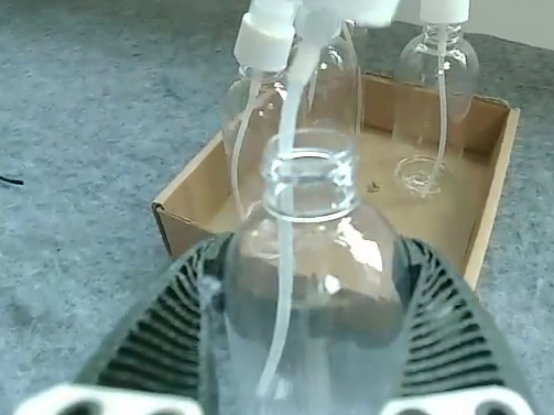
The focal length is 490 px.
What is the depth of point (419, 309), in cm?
9.8
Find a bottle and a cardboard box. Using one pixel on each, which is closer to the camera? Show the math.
Bottle: pixel (346, 297), depth ≈ 10.3 cm
Cardboard box: pixel (451, 229), depth ≈ 27.5 cm
Compare the depths: 10.3 < 27.5
Answer: bottle
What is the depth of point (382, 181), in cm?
30.5
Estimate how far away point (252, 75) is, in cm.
20.9
